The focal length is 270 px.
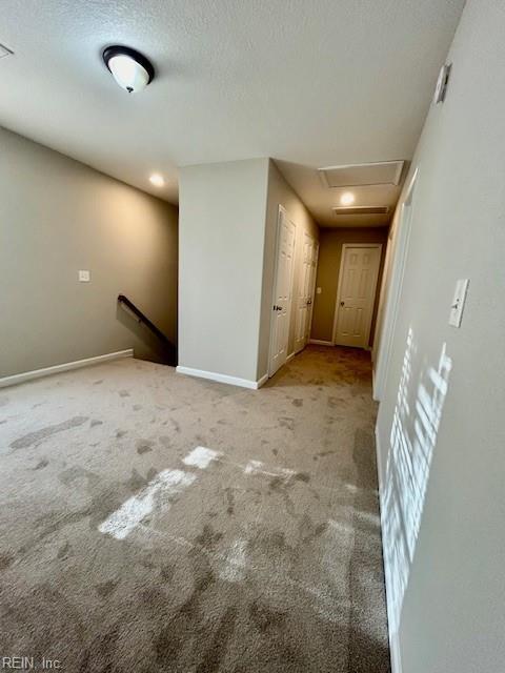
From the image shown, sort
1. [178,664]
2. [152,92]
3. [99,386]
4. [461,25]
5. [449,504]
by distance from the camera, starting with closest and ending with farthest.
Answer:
[449,504] < [178,664] < [461,25] < [152,92] < [99,386]

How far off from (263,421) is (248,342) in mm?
984

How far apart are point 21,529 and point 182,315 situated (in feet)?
8.10

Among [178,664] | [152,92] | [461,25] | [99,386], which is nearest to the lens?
[178,664]

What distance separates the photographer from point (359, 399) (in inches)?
119

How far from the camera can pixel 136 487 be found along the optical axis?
1.56 metres

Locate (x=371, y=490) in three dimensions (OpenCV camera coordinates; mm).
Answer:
(722, 932, 1649)

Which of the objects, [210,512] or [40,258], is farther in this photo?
[40,258]

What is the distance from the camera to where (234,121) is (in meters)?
2.22

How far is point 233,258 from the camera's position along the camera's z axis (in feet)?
10.0

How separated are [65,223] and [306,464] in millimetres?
3603

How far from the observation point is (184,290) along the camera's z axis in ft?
11.1

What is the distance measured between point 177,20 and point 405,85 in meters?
1.39

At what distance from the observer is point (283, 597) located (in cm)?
105

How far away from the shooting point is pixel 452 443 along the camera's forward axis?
66 centimetres

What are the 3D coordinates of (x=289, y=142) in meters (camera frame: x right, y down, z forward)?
(0.34, -1.76, 2.47)

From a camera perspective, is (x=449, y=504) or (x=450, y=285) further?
(x=450, y=285)

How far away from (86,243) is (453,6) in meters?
3.72

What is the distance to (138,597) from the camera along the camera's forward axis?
103cm

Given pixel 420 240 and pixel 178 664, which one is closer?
pixel 178 664

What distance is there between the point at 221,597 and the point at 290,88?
2790 mm

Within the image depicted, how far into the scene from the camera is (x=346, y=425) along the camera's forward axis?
242 cm

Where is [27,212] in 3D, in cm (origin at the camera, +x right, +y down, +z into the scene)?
(-234, -129, 284)
